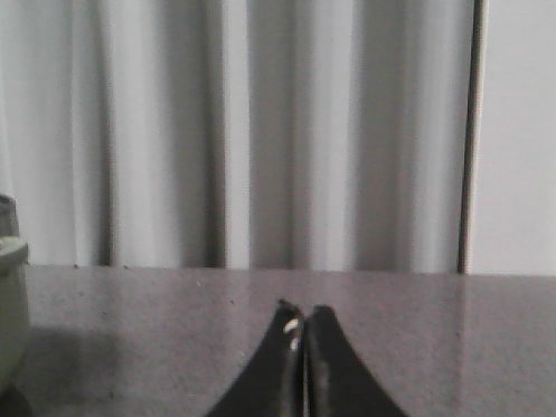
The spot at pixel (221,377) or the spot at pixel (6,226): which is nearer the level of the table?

The spot at pixel (221,377).

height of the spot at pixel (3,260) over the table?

About 0.122 m.

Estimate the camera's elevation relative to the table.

About 0.196 m.

